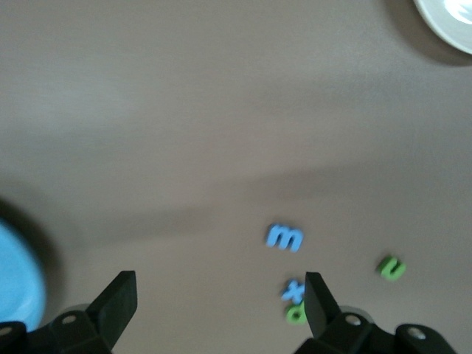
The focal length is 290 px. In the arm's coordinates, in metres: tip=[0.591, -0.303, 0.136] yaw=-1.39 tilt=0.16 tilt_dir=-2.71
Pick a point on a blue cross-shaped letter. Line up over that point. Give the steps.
Blue cross-shaped letter: pixel (293, 293)
Going straight down, the gripper lands at: (222, 205)
Offset right in the image ≈ 0.079 m
Offset up in the image ≈ -0.110 m
Image right, in the arm's axes = (cos(yaw), sin(yaw)) = (cos(-1.39), sin(-1.39)) = (0.180, -0.984)
Image up, in the arm's axes = (-sin(yaw), cos(yaw)) = (0.984, 0.180)
Move = offset right × image right + offset up × image up = 0.079 × (0.180, -0.984) + (-0.110) × (0.984, 0.180) = (-0.094, -0.098) m
Goal = tip + move = (0.591, -0.303) + (-0.094, -0.098) = (0.497, -0.401) m
Length of the move = √((-0.094)² + (-0.098)²) = 0.136 m
Lined up to begin with (within 0.02 m)? 0.136 ≥ 0.02, so no
